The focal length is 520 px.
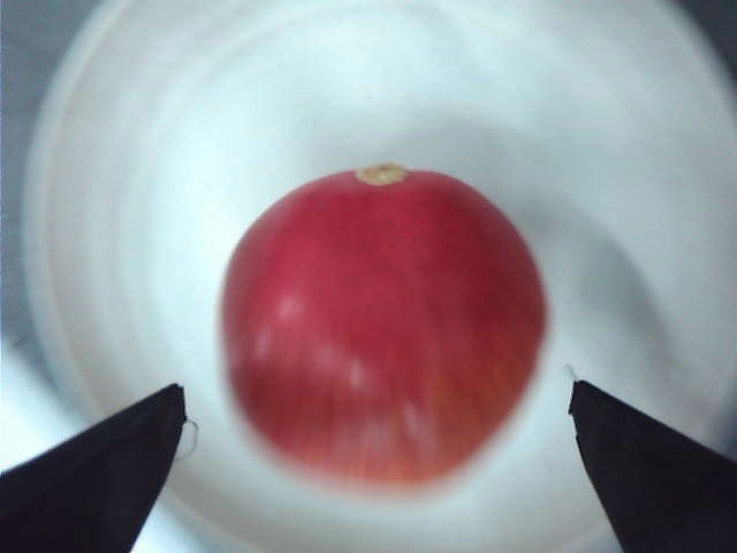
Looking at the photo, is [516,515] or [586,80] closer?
[586,80]

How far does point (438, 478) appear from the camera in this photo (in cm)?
11.0

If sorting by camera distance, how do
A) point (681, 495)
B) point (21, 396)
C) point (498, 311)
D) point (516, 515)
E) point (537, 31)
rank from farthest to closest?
point (21, 396), point (516, 515), point (537, 31), point (498, 311), point (681, 495)

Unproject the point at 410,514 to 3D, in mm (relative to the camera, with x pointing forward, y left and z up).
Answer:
(182, -11, -83)

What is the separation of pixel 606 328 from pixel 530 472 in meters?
0.054

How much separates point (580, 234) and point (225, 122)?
0.364ft

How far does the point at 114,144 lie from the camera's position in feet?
0.501

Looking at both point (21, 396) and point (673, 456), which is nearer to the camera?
point (673, 456)

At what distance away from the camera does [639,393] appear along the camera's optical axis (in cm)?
16.2

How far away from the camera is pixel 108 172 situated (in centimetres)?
15.6

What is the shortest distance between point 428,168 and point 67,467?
0.377ft

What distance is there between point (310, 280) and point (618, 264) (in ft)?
0.326

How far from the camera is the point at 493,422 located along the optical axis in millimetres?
109

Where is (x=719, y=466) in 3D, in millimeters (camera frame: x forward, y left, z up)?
(84, -55, -31)

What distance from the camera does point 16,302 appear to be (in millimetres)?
195

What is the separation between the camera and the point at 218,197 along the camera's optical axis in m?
0.165

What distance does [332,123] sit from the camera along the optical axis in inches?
6.17

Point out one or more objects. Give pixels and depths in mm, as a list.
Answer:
- pomegranate (387, 323): 97 mm
- white plate (645, 184): 145 mm
